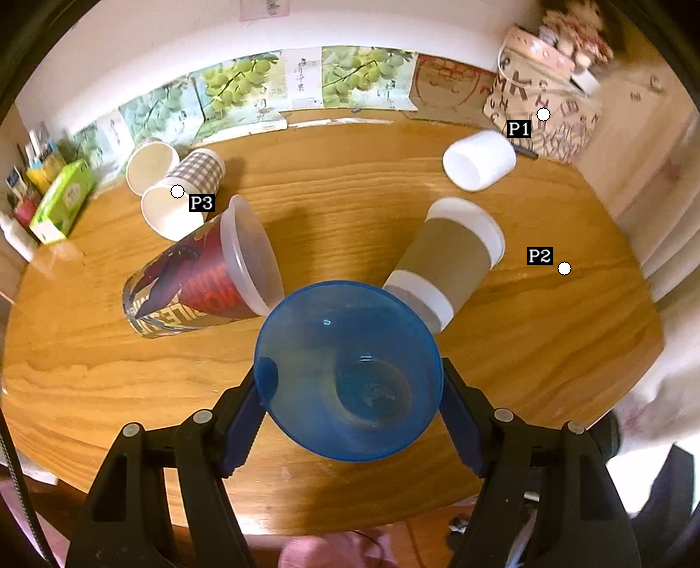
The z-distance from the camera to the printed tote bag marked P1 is 10.8 inches.
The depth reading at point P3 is 7.3 inches.
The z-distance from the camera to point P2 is 9.7 inches.
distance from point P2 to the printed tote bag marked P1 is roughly 10.4 inches
